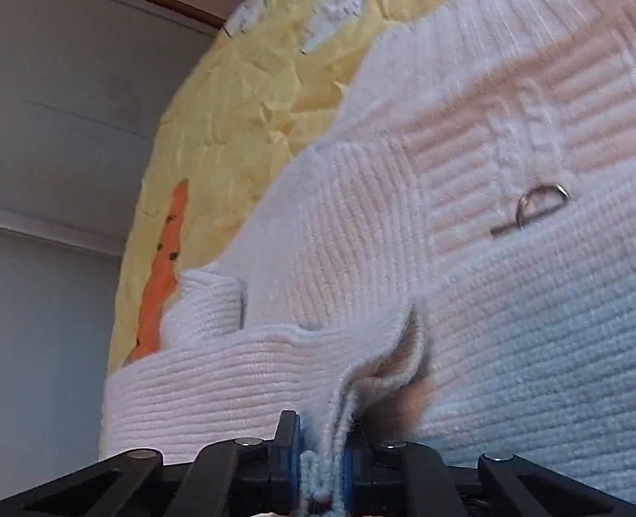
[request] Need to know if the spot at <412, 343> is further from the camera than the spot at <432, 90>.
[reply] No.
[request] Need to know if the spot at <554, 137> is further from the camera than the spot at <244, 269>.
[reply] No.
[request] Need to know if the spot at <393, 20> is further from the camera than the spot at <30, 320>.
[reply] No.
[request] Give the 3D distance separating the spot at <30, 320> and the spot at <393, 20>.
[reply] 82.6 cm.
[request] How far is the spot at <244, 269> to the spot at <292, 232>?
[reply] 5.8 cm.
